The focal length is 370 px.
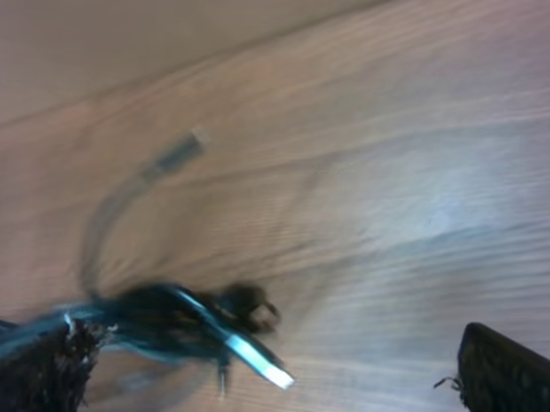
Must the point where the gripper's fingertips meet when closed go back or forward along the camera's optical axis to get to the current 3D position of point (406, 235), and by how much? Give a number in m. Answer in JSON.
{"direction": "forward", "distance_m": 0.267}

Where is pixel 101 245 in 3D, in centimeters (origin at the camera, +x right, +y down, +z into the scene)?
(-24.3, 5.5, 52.3)

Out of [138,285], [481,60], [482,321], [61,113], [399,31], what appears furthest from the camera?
[61,113]

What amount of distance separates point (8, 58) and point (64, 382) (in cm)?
54.7

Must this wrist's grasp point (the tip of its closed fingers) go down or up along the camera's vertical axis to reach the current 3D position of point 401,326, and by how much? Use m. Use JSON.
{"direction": "down", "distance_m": 0.081}

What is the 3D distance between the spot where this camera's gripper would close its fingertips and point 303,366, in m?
0.321

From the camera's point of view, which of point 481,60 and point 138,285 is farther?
point 138,285

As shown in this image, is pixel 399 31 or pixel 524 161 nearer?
pixel 524 161

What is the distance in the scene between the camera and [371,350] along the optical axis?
1.182 feet

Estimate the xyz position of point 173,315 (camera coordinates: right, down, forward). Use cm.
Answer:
(-12.4, 13.4, 45.5)

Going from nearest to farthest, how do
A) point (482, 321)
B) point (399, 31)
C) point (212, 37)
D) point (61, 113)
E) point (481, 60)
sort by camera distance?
point (482, 321)
point (481, 60)
point (399, 31)
point (212, 37)
point (61, 113)

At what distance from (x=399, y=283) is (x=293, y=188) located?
0.149m

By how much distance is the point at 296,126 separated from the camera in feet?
1.399

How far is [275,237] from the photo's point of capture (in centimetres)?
41.8

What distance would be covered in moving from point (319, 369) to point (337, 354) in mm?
25

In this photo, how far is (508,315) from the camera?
1.045ft

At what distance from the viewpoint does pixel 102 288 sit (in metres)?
0.510

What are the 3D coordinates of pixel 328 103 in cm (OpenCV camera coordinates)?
(6.0, -11.5, 41.4)

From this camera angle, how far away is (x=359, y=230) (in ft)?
1.252

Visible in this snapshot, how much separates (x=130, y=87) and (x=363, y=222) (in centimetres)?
39.4

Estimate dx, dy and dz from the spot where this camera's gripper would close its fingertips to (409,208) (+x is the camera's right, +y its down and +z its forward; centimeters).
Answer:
(13.2, -3.2, 26.9)

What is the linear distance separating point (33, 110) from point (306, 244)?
1.725 feet

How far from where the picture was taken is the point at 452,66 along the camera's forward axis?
0.366m

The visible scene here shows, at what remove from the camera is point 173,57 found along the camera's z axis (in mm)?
492

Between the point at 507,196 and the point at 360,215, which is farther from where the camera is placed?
the point at 360,215

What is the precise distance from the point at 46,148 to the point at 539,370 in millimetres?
688

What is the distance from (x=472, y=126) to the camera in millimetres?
351
